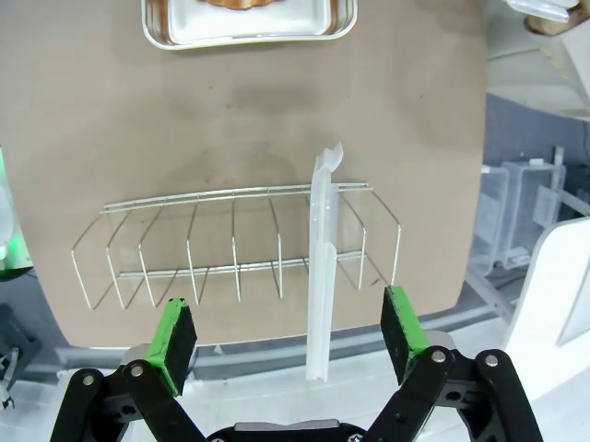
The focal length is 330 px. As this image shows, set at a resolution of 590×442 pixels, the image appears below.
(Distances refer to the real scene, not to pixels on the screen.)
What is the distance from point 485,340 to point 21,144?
6.636ft

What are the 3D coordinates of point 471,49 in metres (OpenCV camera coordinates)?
(0.210, -0.212, 0.322)

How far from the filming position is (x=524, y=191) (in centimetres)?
135.0

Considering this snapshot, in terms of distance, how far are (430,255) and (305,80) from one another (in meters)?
0.273

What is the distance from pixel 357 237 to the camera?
39.7cm

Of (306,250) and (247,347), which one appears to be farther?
(247,347)

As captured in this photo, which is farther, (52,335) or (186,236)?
(52,335)

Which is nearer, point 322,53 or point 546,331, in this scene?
point 322,53

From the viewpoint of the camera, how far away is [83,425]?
6.6cm

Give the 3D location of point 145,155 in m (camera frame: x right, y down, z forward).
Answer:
(-0.157, -0.076, 0.325)

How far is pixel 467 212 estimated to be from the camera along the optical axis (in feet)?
1.336

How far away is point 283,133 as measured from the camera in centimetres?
33.8

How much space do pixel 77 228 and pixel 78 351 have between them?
155.2 cm

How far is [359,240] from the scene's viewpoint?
0.400 meters

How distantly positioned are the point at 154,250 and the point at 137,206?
0.195 feet

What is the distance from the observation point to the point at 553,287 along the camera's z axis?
20.38 inches

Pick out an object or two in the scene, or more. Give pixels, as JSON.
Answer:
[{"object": "wire rack", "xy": [241, 243]}]

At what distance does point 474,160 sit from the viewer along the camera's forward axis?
0.379m
